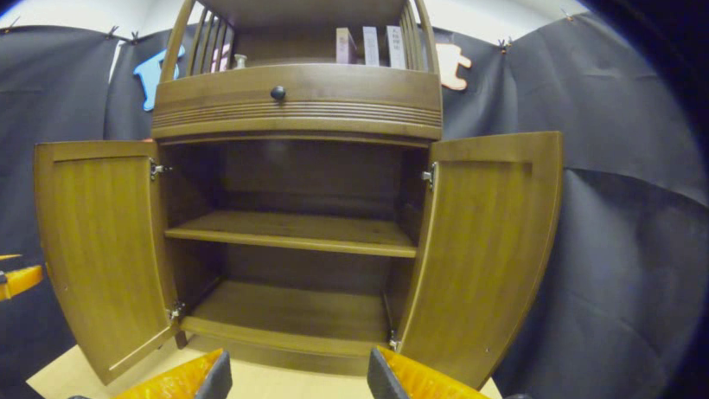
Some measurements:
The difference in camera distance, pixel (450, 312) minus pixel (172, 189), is -6.4in.
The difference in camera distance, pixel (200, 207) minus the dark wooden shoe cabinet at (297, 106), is 7.8in.
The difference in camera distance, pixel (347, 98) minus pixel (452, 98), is -22.0in.
